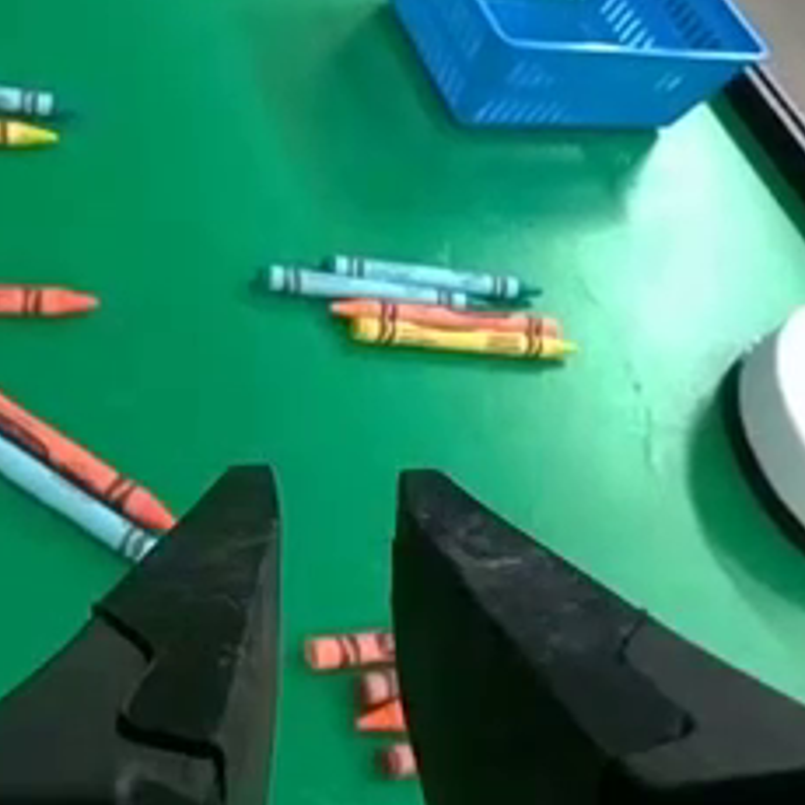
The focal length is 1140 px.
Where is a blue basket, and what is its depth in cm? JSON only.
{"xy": [579, 1], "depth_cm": 58.4}
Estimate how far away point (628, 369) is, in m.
0.439
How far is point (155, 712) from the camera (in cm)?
6.2
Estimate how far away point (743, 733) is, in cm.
6.1
